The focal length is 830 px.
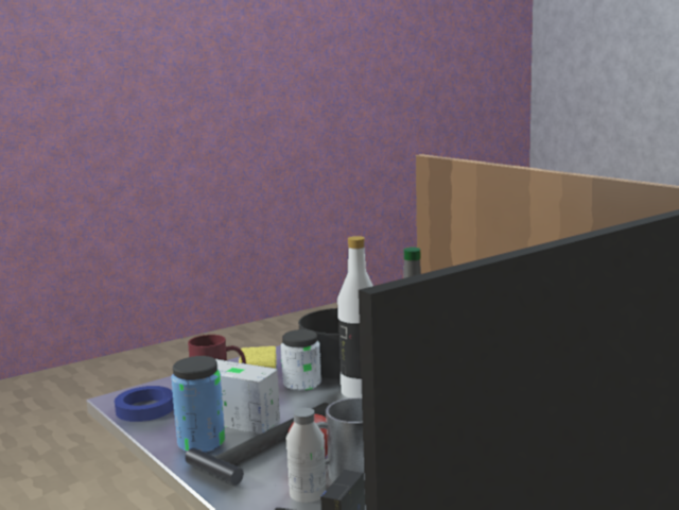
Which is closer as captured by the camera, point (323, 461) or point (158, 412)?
point (323, 461)

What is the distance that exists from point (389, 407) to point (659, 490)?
0.561 meters

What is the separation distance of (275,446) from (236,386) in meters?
0.127

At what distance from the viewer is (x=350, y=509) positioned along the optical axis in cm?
110.5

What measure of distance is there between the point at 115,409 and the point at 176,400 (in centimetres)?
23.0

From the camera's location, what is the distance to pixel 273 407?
1462mm

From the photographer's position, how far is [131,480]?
2726 mm

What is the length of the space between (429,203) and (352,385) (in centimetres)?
61.0

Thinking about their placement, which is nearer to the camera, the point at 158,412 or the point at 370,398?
the point at 370,398

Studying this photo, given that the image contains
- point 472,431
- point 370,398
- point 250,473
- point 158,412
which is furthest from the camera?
point 158,412

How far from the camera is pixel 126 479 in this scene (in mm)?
2734

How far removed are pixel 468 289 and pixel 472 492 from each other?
0.238 metres

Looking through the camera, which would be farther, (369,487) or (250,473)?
(250,473)

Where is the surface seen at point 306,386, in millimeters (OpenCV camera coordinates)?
(-64, 252, 1604)

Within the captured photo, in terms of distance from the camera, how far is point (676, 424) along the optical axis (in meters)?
1.168

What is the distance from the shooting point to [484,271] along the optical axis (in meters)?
0.875

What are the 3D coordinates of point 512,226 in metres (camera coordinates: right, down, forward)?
(0.377, -0.061, 1.799)

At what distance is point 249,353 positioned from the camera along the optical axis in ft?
5.642

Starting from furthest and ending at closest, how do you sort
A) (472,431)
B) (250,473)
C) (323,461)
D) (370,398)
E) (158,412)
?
(158,412), (250,473), (323,461), (472,431), (370,398)

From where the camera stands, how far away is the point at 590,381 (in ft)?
3.363

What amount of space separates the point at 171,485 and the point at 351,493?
0.363 meters

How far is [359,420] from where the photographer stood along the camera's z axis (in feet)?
4.322

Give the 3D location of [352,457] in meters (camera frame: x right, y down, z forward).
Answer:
(0.020, 0.301, 1.238)
